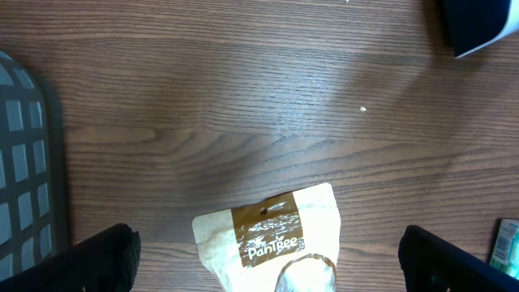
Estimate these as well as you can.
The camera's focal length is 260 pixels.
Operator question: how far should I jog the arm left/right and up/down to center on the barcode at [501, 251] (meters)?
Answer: The lateral and vertical move bringing the gripper in line with the barcode at [501, 251] is 0.281 m right and 0.170 m down.
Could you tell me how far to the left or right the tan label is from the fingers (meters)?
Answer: Seen from the wrist camera, the tan label is offset from the fingertips by 0.006 m right.
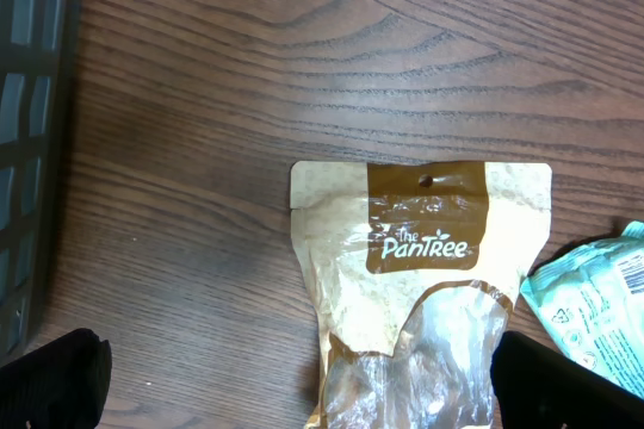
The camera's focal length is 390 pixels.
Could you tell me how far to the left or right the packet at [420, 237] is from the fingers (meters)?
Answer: Seen from the wrist camera, the packet at [420, 237] is offset from the fingertips by 0.075 m right.
